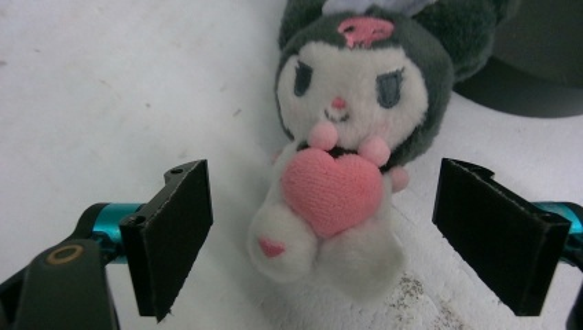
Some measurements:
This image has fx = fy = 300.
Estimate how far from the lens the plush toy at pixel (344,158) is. The plush toy at pixel (344,158) sits about 8.8 cm away.
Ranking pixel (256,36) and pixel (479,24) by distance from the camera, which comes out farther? It's pixel (256,36).
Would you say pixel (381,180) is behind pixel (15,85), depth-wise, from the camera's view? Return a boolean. false
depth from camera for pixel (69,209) Estimated at 13.6 cm.
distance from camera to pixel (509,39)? Maybe 15.2 cm.
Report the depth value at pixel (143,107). 14.7 cm or so.
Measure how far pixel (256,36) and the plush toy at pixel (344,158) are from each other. 9.9 cm or so.
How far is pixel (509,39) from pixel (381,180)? Straight line: 12.7 cm.
